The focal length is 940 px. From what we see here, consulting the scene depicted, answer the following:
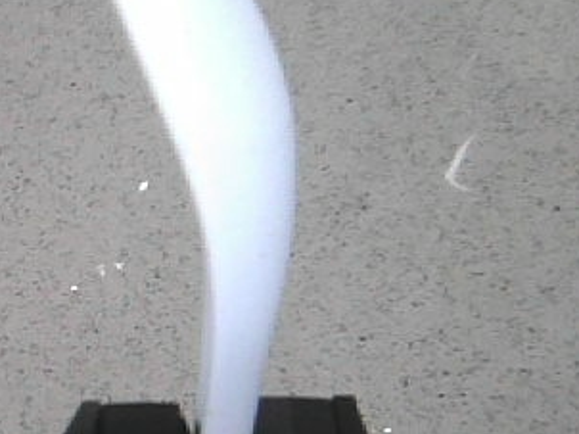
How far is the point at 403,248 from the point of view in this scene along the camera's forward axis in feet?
1.485

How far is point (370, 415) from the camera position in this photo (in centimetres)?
40.3

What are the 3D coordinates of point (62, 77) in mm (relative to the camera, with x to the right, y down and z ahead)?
(-115, -70, 471)

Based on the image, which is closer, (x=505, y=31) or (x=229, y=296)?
(x=229, y=296)

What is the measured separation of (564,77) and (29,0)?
0.959 feet

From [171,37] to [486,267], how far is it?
1.253ft

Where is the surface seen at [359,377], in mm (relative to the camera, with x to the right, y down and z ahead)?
(30, 70, 412)

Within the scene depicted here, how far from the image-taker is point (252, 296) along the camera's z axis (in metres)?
0.095

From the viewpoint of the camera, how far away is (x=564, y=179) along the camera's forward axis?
0.494 meters

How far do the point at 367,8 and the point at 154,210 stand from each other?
185 mm

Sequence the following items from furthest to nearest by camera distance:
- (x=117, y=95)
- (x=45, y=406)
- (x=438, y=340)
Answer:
(x=117, y=95)
(x=438, y=340)
(x=45, y=406)

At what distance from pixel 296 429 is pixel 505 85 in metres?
0.443

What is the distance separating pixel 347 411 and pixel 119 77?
15.40 inches

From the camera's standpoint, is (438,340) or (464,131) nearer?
(438,340)

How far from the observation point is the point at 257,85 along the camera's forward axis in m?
0.094

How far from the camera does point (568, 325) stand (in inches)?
17.54

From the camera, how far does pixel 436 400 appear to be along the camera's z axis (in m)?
0.413

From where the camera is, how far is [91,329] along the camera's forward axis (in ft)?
1.310

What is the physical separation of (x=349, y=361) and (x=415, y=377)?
2.9 cm

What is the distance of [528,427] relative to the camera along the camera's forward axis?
0.414 meters

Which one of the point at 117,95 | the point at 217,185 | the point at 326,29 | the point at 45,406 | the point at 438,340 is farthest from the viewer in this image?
the point at 326,29

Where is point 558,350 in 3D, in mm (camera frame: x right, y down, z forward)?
(121, 60, 437)

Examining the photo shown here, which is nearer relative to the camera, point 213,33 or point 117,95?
point 213,33
